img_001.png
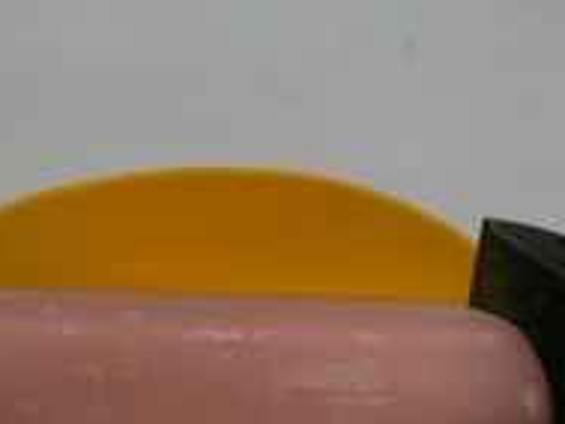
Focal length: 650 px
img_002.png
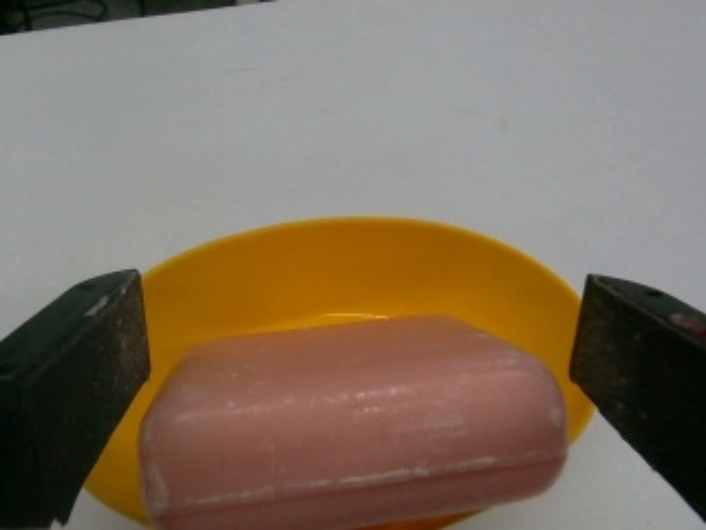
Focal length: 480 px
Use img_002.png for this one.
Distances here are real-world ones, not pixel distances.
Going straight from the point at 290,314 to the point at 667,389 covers 0.092 meters.
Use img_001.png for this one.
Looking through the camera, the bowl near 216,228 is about 0.138 meters away.
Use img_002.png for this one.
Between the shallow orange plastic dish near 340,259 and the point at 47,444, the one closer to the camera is the point at 47,444.
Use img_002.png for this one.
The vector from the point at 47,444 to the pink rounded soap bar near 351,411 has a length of 0.046 meters.
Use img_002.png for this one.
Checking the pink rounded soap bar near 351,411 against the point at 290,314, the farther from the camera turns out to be the point at 290,314.
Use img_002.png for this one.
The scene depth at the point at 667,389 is 0.075 meters.
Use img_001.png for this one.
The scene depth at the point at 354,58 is 0.242 meters.
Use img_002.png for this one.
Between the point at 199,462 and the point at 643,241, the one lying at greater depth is the point at 643,241.
